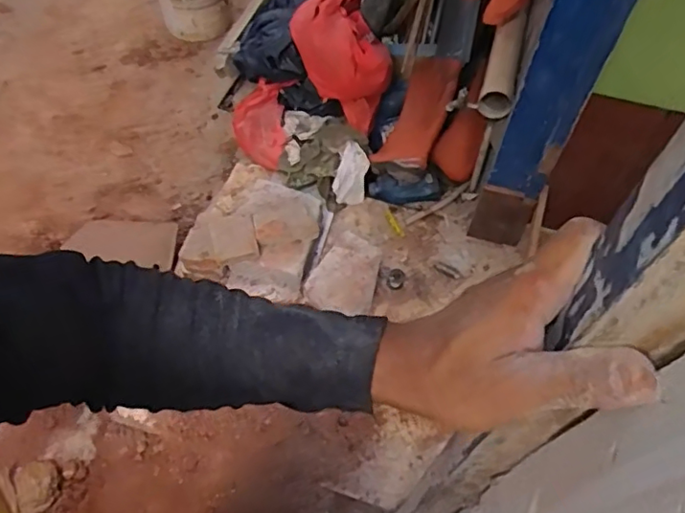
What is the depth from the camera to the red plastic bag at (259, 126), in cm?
177.2
